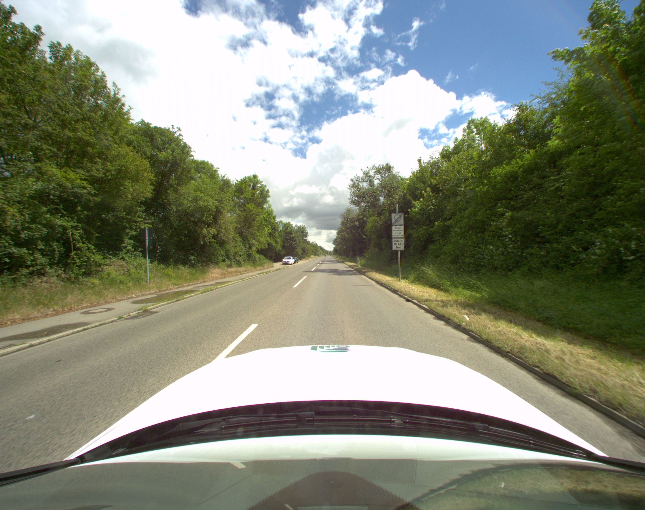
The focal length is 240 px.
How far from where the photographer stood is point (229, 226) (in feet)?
63.6

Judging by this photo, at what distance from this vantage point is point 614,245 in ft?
19.0

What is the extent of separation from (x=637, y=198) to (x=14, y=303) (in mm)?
16404

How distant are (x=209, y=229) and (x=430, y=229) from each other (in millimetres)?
15612

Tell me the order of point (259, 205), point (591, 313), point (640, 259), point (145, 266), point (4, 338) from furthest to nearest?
1. point (259, 205)
2. point (145, 266)
3. point (640, 259)
4. point (4, 338)
5. point (591, 313)

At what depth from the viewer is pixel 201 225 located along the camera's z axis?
18.1m

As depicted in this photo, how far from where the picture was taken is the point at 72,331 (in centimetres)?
567

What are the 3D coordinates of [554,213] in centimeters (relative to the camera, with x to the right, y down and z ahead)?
(719, -126, 763)

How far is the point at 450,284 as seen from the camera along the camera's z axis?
379 inches

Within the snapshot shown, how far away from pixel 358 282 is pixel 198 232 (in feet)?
46.2

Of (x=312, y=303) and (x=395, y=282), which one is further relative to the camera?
(x=395, y=282)

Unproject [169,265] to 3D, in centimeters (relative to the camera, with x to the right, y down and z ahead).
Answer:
(-1018, 74, 1561)

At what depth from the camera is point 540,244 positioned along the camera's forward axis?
8.39m

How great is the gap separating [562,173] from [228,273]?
21.0m

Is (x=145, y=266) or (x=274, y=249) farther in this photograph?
(x=274, y=249)

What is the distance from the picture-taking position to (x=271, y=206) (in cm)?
3094

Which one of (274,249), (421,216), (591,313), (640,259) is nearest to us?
(591,313)

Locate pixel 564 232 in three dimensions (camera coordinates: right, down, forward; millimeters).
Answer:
(7326, -627, 7433)

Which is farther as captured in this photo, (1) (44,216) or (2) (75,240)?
(2) (75,240)

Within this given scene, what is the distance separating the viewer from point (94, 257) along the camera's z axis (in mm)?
11284

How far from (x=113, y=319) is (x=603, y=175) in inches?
554

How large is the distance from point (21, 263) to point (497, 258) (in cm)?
1627

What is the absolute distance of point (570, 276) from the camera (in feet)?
22.5
